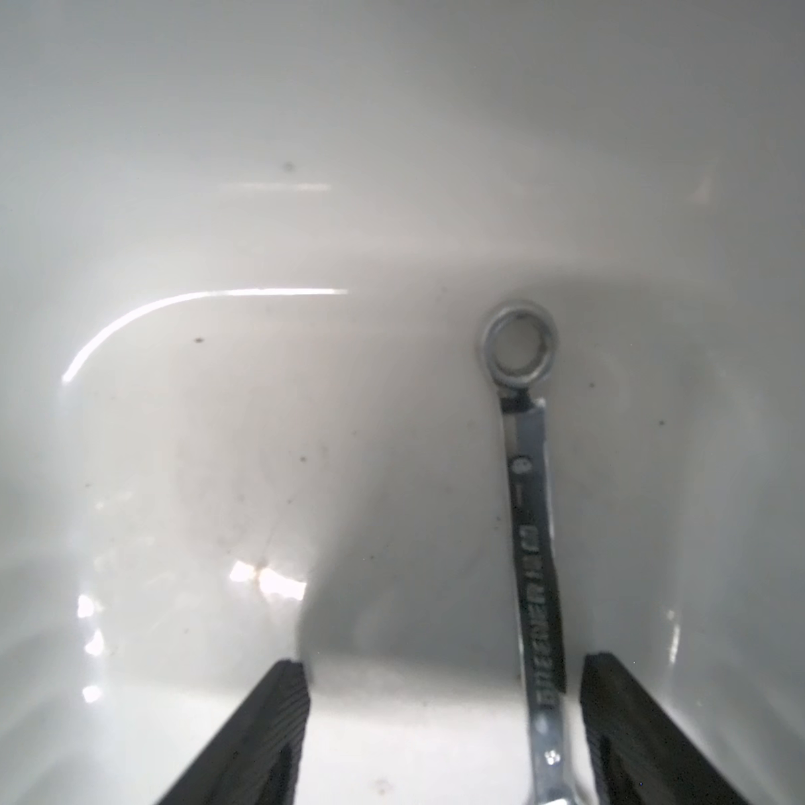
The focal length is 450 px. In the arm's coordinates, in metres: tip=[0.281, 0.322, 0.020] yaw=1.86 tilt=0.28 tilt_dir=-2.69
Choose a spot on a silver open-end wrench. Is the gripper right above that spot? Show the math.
Silver open-end wrench: at (522, 406)
Where the gripper would land: (432, 654)
Error right in the image ≈ 0.017 m
Error up in the image ≈ 0.052 m
Image right, in the arm's axes = (cos(yaw), sin(yaw)) = (cos(1.86), sin(1.86)) = (-0.285, 0.958)
Image up, in the arm's axes = (-sin(yaw), cos(yaw)) = (-0.958, -0.285)
Move = error right × image right + error up × image up = 0.017 × (-0.285, 0.958) + 0.052 × (-0.958, -0.285) = (-0.055, 0.001) m
Target = tip + move = (0.281, 0.322) + (-0.055, 0.001) = (0.226, 0.323) m
Distance to move = √((-0.055)² + 0.001²) = 0.055 m
Lined up (within 0.02 m)? 0.055 ≥ 0.02, so no
